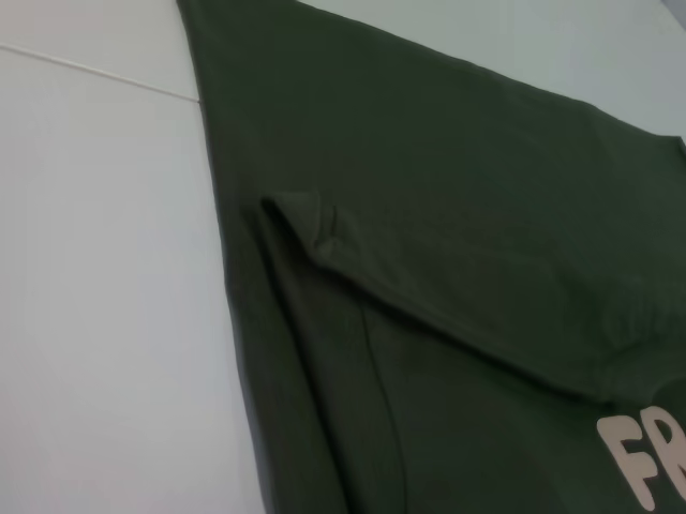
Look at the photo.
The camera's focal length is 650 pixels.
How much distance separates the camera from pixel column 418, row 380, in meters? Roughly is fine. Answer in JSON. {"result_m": 0.27}
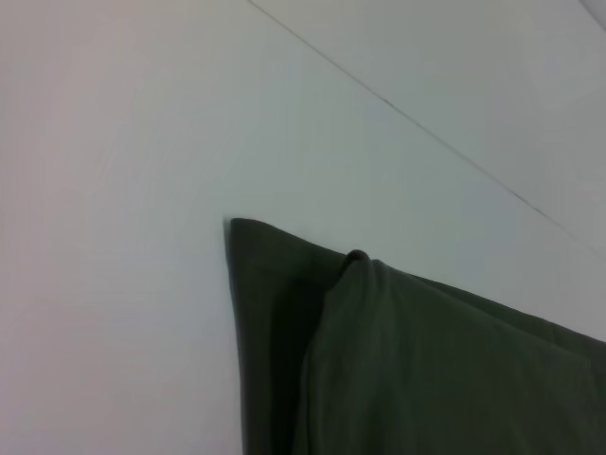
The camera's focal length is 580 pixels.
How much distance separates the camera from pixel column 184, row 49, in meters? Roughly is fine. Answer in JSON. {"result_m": 0.26}
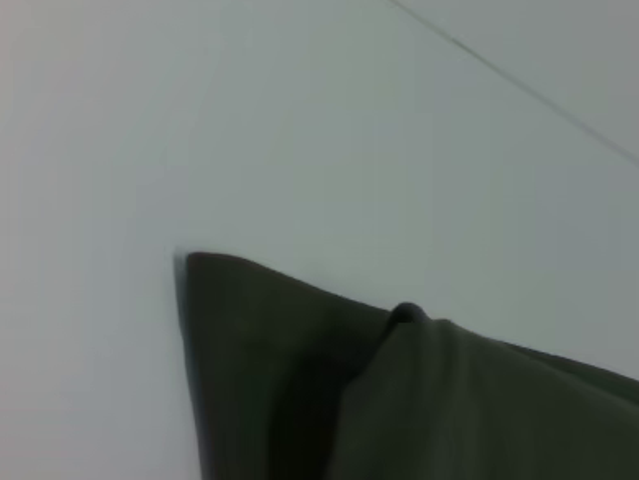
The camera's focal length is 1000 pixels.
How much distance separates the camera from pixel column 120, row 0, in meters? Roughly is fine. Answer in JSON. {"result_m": 0.26}
